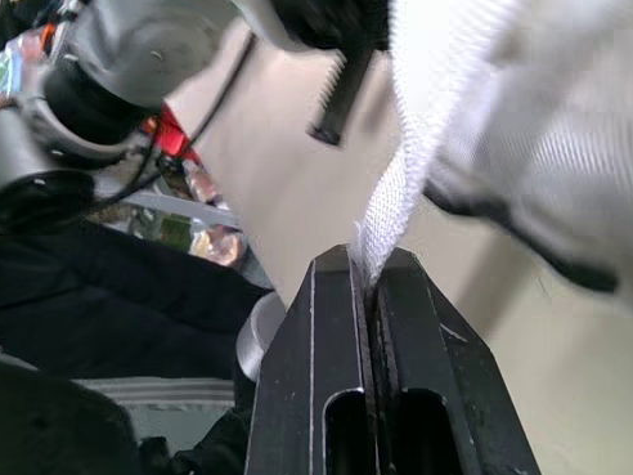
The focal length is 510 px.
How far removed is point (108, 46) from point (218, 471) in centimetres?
27.3

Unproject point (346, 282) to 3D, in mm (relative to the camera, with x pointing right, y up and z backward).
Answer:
(5, -7, -79)

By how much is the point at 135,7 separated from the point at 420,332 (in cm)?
19.6

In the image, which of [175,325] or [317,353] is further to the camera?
[175,325]

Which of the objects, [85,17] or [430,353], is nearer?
[430,353]

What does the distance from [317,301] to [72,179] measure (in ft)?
0.84

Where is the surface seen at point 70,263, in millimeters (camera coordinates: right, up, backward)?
(-398, -41, -820)

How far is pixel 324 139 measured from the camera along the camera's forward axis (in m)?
0.18

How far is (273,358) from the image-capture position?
0.07 m

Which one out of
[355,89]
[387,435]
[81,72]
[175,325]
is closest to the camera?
[387,435]

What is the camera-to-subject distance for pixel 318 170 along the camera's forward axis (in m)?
0.26

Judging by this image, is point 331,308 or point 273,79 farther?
point 273,79

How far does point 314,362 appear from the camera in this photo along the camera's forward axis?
65 mm

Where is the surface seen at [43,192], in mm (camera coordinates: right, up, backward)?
(-151, 25, -279)

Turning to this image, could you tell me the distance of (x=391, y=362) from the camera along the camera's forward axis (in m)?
0.07

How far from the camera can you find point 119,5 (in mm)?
209

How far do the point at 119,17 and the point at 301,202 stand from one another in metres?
0.12

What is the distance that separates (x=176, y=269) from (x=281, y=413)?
921mm

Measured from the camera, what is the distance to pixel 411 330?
0.07 meters

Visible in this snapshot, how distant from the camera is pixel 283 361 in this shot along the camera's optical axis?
0.07m

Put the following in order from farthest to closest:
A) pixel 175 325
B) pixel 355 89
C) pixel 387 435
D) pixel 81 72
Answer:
pixel 175 325, pixel 81 72, pixel 355 89, pixel 387 435

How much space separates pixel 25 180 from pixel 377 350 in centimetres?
26.3

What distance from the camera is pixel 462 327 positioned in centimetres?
7.1
